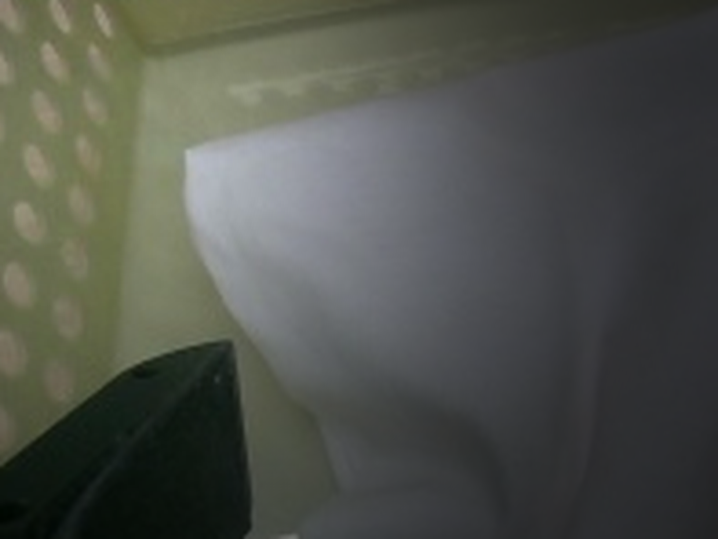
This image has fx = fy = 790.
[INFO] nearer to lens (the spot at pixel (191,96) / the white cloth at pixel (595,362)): The white cloth at pixel (595,362).
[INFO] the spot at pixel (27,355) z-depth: 0.172 meters.
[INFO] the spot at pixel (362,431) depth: 0.161 meters.
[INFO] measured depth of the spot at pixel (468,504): 0.137 meters.
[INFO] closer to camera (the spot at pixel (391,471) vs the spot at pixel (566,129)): The spot at pixel (391,471).
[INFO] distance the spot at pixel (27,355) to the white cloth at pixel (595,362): 0.113 meters.
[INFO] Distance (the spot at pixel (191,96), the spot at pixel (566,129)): 0.111 meters.
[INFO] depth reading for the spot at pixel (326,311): 0.164 meters.
